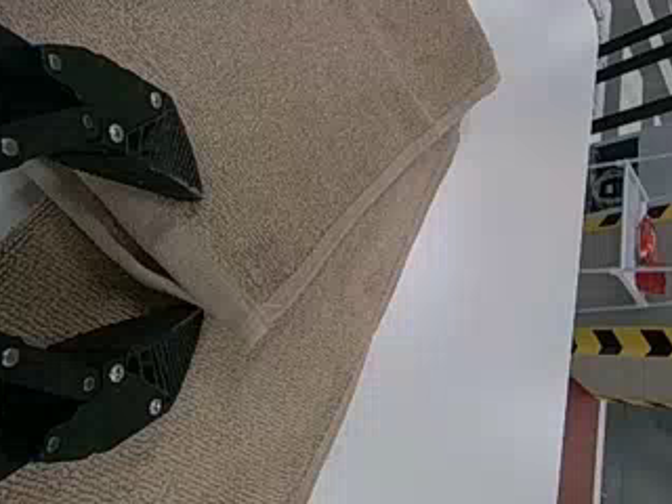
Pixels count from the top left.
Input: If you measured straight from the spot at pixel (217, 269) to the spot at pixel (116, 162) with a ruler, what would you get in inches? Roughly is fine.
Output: 3
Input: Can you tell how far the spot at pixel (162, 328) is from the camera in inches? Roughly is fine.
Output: 7
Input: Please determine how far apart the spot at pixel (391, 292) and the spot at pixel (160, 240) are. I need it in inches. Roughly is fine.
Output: 6
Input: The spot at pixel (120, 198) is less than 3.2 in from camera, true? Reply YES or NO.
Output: NO.
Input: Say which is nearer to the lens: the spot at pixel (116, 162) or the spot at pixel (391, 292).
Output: spot at pixel (116, 162)
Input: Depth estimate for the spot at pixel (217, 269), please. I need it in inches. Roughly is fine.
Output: 8
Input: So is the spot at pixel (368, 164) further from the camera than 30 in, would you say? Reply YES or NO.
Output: NO.
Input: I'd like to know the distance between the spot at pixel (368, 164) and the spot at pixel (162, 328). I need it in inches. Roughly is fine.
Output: 6
